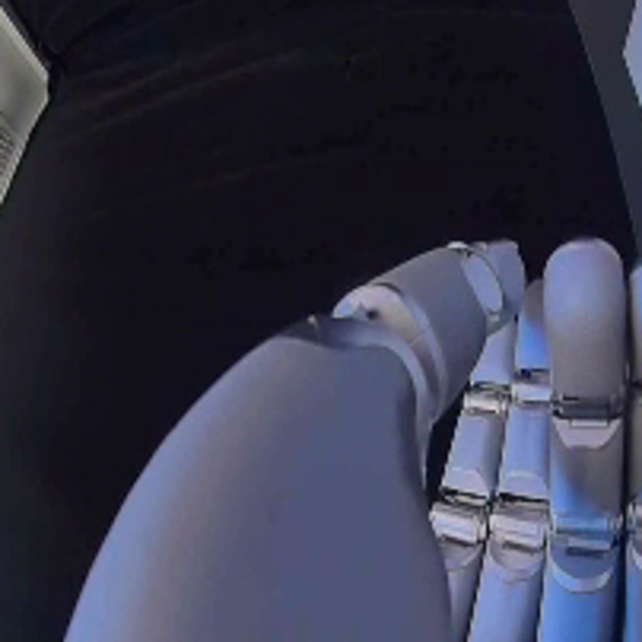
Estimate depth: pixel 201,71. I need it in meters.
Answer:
1.132 m
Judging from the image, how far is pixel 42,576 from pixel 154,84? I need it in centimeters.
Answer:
111.4 cm
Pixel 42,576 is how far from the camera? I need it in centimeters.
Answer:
84.6 cm
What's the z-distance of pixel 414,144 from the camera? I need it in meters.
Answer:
0.802 m
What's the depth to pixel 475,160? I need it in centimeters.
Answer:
74.5 cm
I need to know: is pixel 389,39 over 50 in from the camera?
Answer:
no
